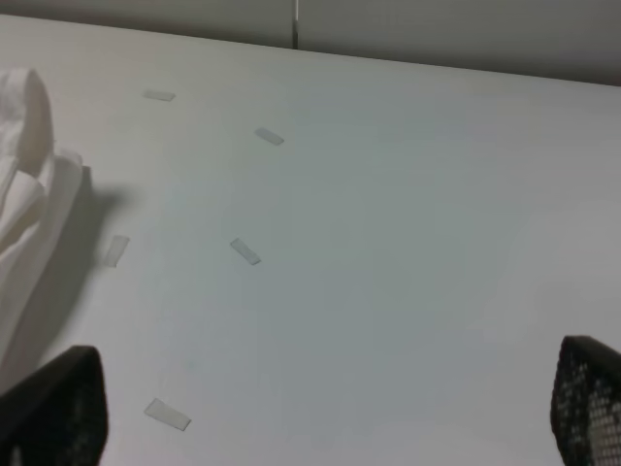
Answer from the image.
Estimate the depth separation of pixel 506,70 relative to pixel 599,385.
56.4cm
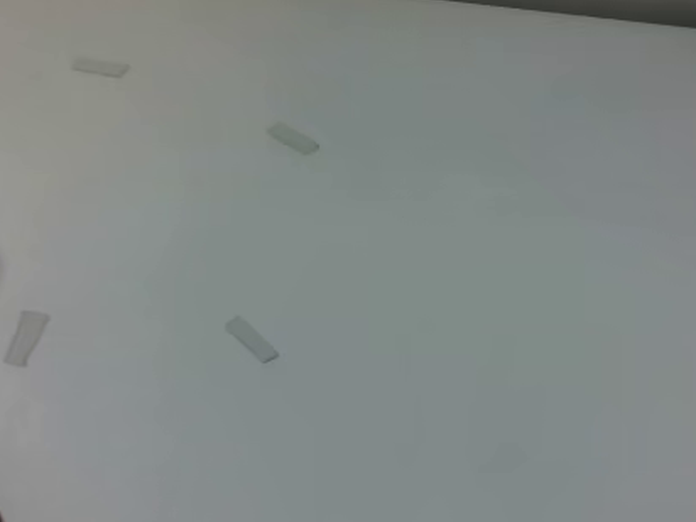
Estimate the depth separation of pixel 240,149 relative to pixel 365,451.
13.8cm
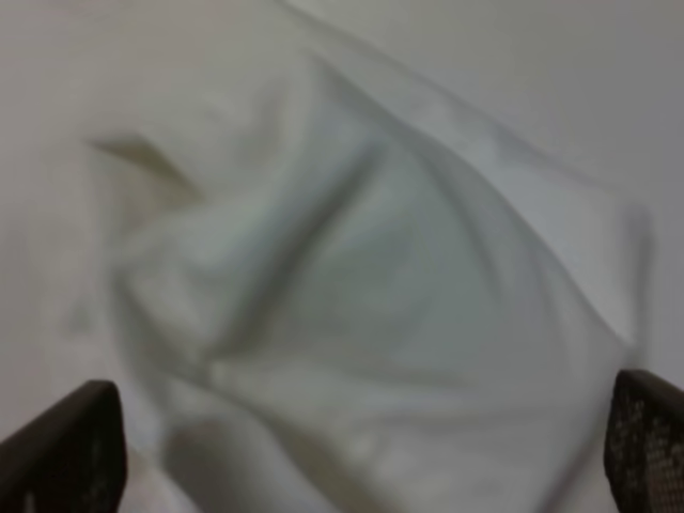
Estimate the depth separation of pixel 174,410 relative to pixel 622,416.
9.9cm
